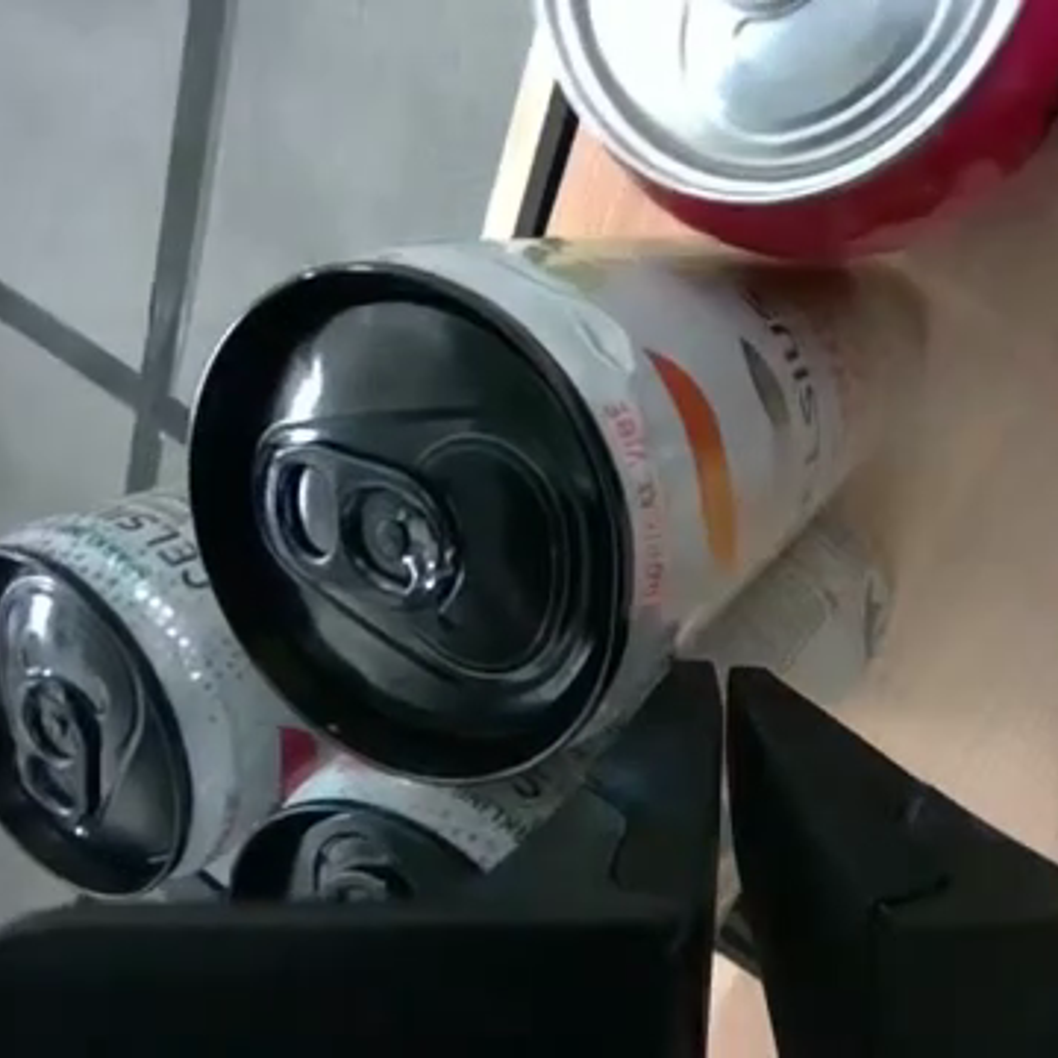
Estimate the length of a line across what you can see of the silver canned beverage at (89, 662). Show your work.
Real size: about 5.1 cm
Edges: (19, 533), (201, 869)
Size in the image = sqrt((201 - 19)^2 + (869 - 533)^2) = 382 px
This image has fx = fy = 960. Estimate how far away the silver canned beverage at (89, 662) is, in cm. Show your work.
Distance from the camera = focal length * real size / size in the image = 960 * 5.1 / 382 = 12.8 cm
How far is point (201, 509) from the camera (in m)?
0.105
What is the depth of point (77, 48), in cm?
146.5
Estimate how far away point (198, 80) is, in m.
1.380
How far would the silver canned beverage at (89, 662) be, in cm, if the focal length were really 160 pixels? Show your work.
Distance from the camera = focal length * real size / size in the image = 160 * 5.1 / 382 = 2.1 cm
